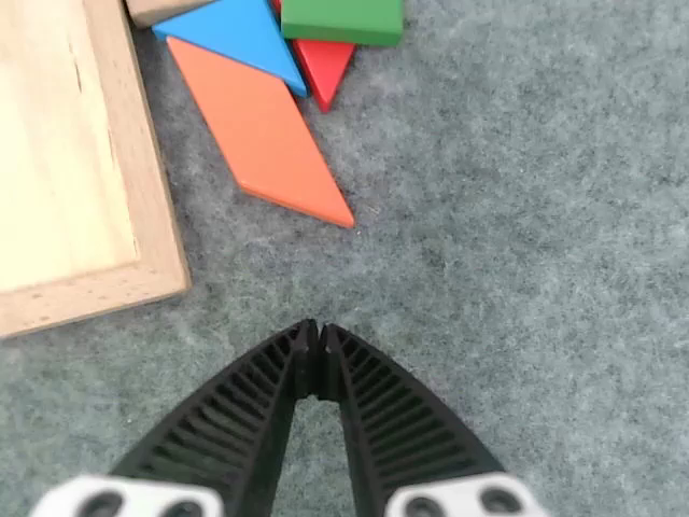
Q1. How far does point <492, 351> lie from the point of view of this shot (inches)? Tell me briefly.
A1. Point <492, 351> sits 6.0 in from the camera.

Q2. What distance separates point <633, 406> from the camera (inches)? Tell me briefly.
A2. Point <633, 406> appears at a camera distance of 6.2 in.

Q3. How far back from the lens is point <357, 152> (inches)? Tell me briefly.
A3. Seen from the camera, point <357, 152> lies at a depth of 6.1 in.

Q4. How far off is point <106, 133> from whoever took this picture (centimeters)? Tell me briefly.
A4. Point <106, 133> has a depth from the camera of 13.8 cm.

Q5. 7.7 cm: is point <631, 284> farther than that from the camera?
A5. Yes

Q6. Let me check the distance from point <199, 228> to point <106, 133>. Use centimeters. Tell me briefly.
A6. In the real scene, point <199, 228> and point <106, 133> are separated by 3.7 cm, point to point.

